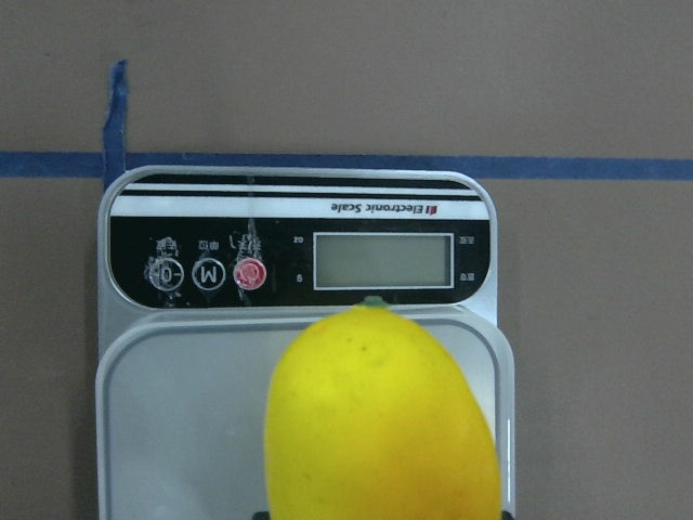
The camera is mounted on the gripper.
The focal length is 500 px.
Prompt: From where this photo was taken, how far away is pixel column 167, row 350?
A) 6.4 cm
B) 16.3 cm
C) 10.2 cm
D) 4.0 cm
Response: B)

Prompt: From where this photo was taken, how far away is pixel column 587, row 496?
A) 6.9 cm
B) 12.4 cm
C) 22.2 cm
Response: C)

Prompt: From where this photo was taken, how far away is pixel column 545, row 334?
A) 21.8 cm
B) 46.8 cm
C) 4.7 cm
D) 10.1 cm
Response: A)

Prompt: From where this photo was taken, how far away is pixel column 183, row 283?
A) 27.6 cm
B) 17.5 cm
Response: B)

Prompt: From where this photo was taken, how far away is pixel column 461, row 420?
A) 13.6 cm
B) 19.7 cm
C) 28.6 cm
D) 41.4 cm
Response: A)

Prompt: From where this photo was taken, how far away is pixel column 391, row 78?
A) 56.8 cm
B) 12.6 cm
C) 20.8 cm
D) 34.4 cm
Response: C)

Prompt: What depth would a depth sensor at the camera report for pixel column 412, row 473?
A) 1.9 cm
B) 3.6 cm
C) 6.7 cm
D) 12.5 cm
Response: D)

